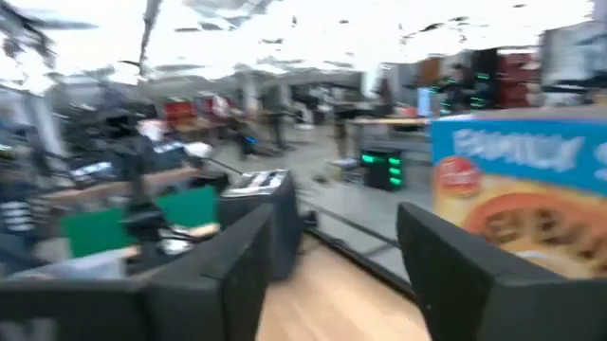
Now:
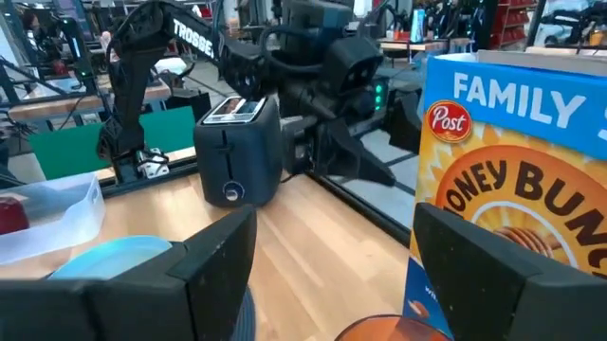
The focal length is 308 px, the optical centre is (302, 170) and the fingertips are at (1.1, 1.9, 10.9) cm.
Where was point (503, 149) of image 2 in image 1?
[513, 197]
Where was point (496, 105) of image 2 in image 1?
[499, 156]
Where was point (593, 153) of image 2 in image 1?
[598, 192]
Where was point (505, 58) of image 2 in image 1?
[502, 115]
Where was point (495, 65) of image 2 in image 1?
[493, 122]
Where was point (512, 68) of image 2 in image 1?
[507, 123]
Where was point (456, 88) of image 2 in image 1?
[460, 145]
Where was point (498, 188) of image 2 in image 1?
[516, 239]
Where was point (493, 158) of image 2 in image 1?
[507, 208]
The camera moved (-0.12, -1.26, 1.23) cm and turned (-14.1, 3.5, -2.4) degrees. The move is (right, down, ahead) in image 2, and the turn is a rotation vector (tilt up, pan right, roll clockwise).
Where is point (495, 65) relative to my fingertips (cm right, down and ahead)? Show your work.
Same point in image 1: (493, 122)
Lens distortion: small
Corrected for the turn = (493, 122) rotated by (14.1, -3.5, 2.4) degrees = (483, 51)
Disparity in y = 51 - 65 = -14 px
Pixels from centre = 51 - 170 = -119 px
Depth = (focal length · move down - pixels from centre · move ahead) / disparity = (308 · (-1.26) - (-119) · 1.23) / (-14) = (-388.08 - (-146.37)) / (-14) = -241.71 / (-14) = 17.3 cm
Right of the camera ≈ 11.0 cm
Down from the camera ≈ -5.9 cm
Offset = (right, down, depth) - fingertips = (11.0, -5.9, 17.3) - (1.1, 1.9, 10.9) = (9.9, -7.8, 6.4) cm
Would closing now pinch that exact spot? no
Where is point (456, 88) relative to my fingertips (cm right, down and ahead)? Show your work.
Same point in image 1: (460, 145)
Lens distortion: small
Corrected for the turn = (460, 145) rotated by (14.1, -3.5, 2.4) degrees = (446, 74)
Disparity in y = 74 - 88 = -14 px
Pixels from centre = 74 - 170 = -96 px
Depth = (focal length · move down - pixels from centre · move ahead) / disparity = (308 · (-1.26) - (-96) · 1.23) / (-14) = (-388.08 - (-118.08)) / (-14) = -270 / (-14) = 19.3 cm
Right of the camera ≈ 9.8 cm
Down from the camera ≈ -5.2 cm
Offset = (right, down, depth) - fingertips = (9.8, -5.2, 19.3) - (1.1, 1.9, 10.9) = (8.7, -7.1, 8.4) cm
Would closing now pinch that exact spot? no
